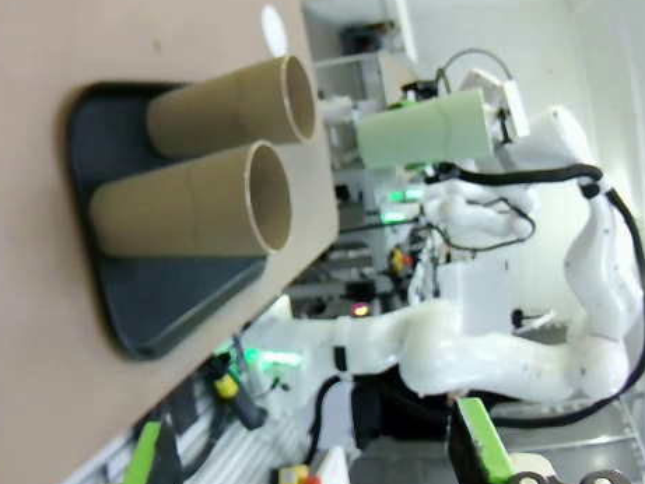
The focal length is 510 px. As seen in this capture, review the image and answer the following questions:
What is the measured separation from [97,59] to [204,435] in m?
0.63

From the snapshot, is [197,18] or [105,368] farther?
[197,18]

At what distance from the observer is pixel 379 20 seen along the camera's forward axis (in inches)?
160.10

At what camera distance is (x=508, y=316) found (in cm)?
241.1

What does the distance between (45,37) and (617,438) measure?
4588mm

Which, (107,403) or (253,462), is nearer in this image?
(107,403)

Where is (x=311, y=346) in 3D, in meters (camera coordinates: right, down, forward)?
(-0.020, 0.198, 0.958)

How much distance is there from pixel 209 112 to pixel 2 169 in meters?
0.20

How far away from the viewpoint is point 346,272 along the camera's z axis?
2.82m

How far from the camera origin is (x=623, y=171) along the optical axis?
13.586ft

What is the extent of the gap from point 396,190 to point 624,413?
3.09 m

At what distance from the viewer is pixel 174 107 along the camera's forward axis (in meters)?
0.47

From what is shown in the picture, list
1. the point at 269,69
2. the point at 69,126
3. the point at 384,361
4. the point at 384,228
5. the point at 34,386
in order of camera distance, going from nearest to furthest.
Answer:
the point at 34,386, the point at 69,126, the point at 269,69, the point at 384,361, the point at 384,228

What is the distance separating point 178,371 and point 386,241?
178.9cm

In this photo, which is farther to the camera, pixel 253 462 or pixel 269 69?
pixel 253 462

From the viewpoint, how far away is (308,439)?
1.23m

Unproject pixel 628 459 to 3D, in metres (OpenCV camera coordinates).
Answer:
(2.522, 1.746, 3.354)

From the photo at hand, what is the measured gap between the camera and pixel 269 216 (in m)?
0.42

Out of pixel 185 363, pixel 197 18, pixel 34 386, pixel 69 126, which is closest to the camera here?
pixel 34 386

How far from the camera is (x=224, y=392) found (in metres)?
0.81

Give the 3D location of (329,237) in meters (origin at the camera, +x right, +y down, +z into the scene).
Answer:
(0.014, -0.010, 1.020)

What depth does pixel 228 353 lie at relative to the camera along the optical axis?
0.84m

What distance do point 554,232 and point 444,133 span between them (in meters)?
4.46
